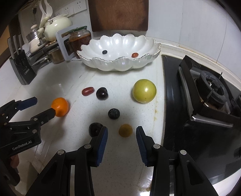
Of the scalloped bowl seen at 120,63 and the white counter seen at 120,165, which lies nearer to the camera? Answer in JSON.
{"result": "white counter"}

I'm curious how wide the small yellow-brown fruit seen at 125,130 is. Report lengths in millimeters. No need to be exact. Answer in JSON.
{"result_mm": 24}

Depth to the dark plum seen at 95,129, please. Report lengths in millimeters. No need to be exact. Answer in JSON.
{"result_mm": 142}

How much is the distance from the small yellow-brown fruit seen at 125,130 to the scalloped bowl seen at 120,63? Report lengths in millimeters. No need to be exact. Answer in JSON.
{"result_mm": 144}

